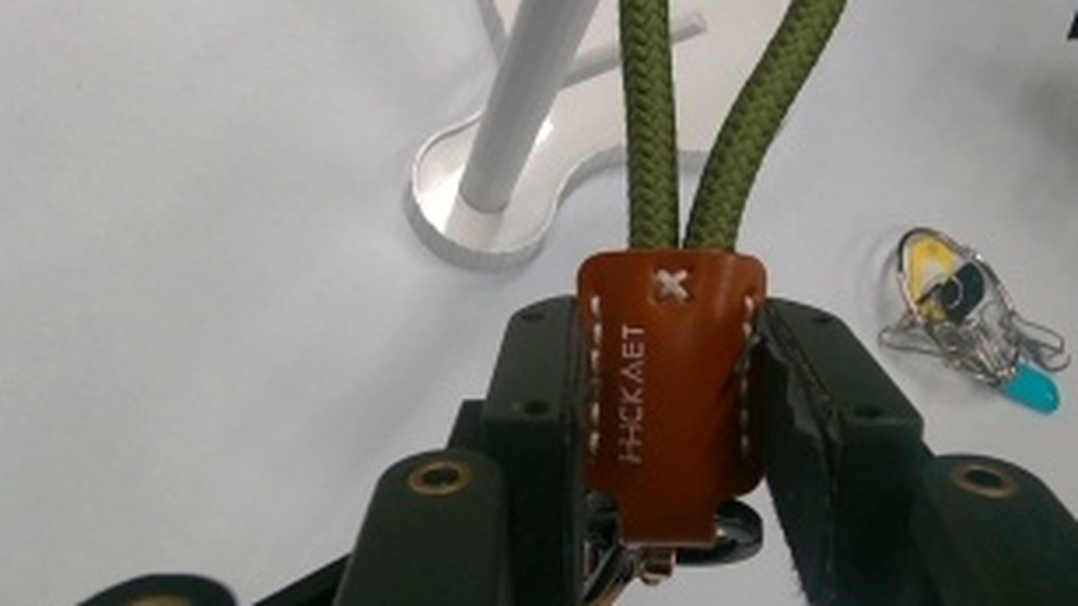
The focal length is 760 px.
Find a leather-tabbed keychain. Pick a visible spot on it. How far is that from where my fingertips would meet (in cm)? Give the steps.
Where the fingertips would meet: pixel (656, 342), depth ≈ 10.8 cm
Leather-tabbed keychain: pixel (666, 299), depth ≈ 9.4 cm
Ahead = object depth - fingertip depth = 9.4 - 10.8 = -1.4 cm
Right of the fingertips ≈ 0.1 cm
Down from the fingertips ≈ -0.5 cm
Straight-line distance = sqrt(ahead^2 + right^2 + down^2) = sqrt((-1.4)^2 + 0.1^2 + (-0.5)^2) = 1.5 cm
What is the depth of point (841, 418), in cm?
7.5
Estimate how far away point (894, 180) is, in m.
0.406
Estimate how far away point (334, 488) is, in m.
0.260
